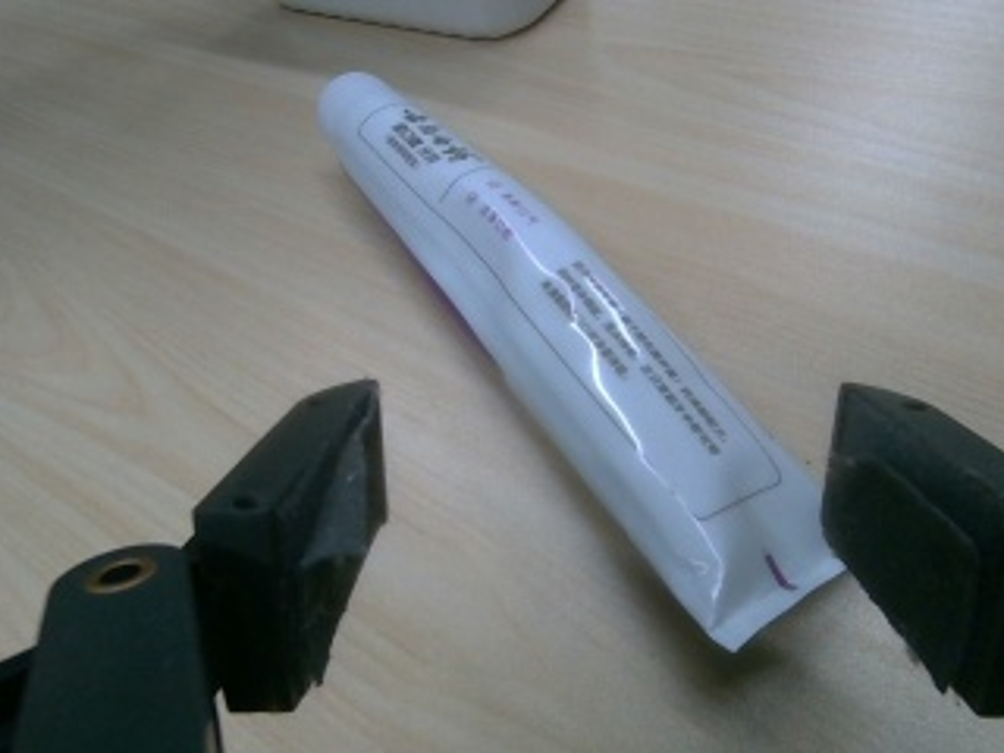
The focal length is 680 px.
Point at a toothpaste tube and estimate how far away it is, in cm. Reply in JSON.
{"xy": [710, 497], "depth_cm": 11.8}
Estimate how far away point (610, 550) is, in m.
0.140
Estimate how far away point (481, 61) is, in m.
0.257
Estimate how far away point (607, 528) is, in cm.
14.3
